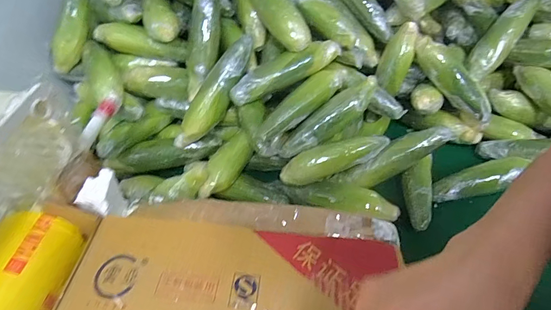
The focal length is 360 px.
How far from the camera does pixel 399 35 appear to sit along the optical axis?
2.539 feet

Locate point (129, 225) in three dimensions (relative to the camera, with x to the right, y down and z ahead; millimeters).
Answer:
(-161, 77, 398)

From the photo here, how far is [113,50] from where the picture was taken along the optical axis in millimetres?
806

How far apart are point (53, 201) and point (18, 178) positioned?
9.1 cm

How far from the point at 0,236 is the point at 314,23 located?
63.5cm

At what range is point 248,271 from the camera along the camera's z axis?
35.9 cm

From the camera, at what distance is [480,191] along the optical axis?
0.724m

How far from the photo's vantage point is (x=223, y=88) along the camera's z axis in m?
0.706

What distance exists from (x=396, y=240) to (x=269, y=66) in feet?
1.423

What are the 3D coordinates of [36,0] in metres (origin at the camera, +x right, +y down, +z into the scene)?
(-1.260, -0.817, 1.819)

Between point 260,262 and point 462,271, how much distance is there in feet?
0.651

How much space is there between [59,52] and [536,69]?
41.09 inches

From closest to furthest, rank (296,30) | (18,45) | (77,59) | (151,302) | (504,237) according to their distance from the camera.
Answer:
(504,237), (151,302), (296,30), (77,59), (18,45)

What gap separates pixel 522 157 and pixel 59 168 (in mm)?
816

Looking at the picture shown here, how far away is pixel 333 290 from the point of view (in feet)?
1.133

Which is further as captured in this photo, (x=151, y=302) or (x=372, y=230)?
(x=372, y=230)

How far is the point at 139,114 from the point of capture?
0.720 meters

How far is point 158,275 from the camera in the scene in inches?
14.09

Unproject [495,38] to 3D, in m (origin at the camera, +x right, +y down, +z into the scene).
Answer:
(0.480, -0.257, 0.775)

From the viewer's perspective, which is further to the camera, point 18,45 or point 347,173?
point 18,45

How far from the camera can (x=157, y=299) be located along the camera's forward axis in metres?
0.343

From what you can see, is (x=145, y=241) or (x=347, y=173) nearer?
(x=145, y=241)

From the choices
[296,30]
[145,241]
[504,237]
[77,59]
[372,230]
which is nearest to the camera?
[504,237]
